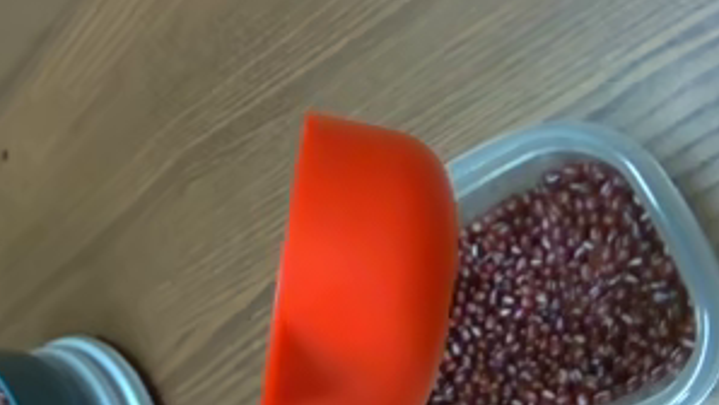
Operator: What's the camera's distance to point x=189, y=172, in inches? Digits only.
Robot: 19.1
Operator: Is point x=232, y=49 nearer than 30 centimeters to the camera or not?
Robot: no
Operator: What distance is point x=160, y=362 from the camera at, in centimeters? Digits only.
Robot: 49.5
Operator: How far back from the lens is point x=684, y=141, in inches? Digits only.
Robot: 13.2
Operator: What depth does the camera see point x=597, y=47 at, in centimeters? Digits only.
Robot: 35.5
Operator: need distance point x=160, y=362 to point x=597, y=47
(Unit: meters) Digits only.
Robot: 0.319
